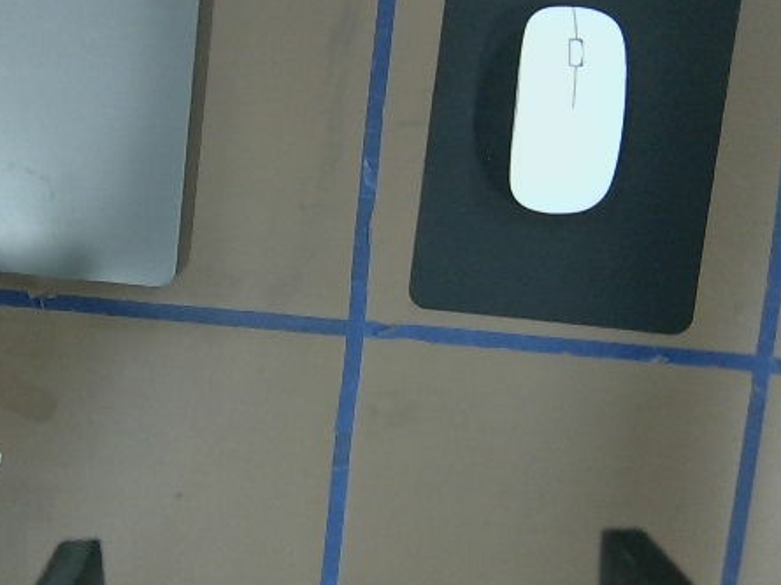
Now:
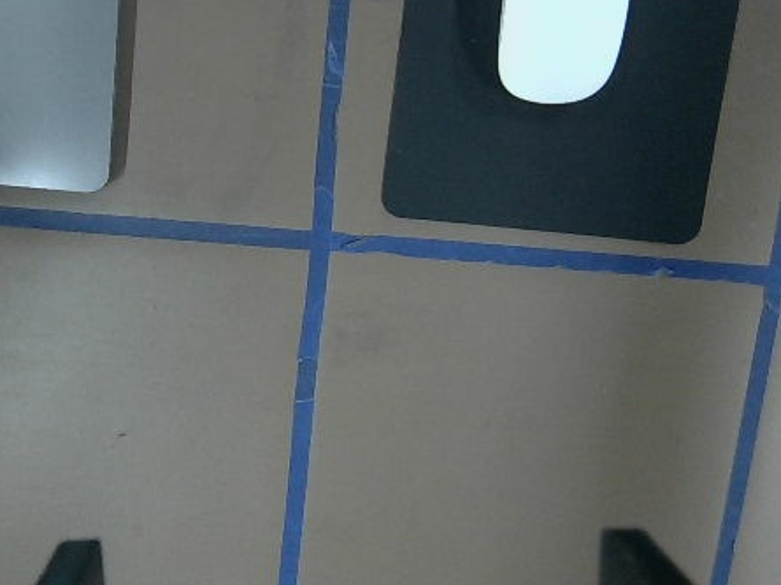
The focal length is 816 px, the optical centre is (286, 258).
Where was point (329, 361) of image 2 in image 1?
[362, 434]
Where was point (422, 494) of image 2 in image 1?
[445, 555]
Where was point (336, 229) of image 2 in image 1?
[369, 318]
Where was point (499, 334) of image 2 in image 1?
[513, 413]
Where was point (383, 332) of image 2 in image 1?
[410, 410]
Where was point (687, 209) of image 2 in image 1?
[680, 304]
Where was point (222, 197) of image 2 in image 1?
[270, 290]
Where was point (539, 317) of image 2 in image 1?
[549, 398]
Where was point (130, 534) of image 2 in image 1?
out of view
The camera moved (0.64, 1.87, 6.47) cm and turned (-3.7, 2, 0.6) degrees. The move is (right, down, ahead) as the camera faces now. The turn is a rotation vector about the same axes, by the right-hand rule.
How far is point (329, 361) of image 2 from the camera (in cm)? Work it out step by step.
Match in image 1: (362, 434)
Lens distortion: small
Corrected for the turn = (362, 434) rotated by (3.7, -2, -0.6) degrees = (334, 379)
Disparity in y = 379 − 361 = 18 px
Pixels from centre = 379 − 258 = 121 px
Depth = (focal length × move down − pixels from centre × move ahead) / disparity = (816 × 1.87 − 121 × 6.47) / 18 = (1525.92 − 782.87) / 18 = 743.05 / 18 = 41.3 cm
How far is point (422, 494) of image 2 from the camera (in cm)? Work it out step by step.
Match in image 1: (445, 555)
Lens distortion: small
Corrected for the turn = (445, 555) rotated by (3.7, -2, -0.6) degrees = (415, 494)
Disparity in x = 415 − 422 = -7 px, too small to triangulate
Depth ≈ 43.7 cm
